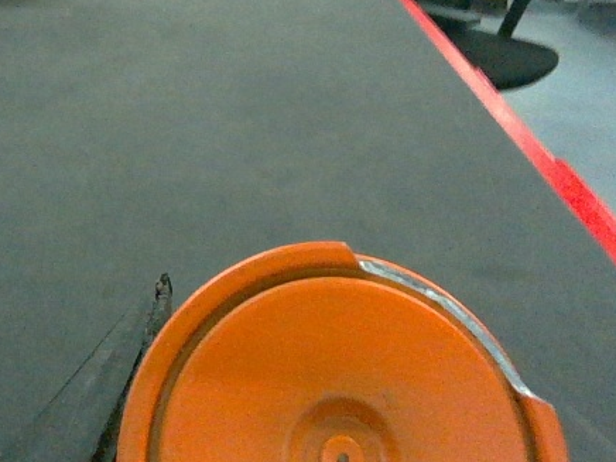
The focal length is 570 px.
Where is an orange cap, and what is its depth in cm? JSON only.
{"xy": [339, 383], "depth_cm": 6.5}
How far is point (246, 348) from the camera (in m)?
0.07
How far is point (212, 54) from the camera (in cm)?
87.6
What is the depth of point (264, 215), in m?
0.50
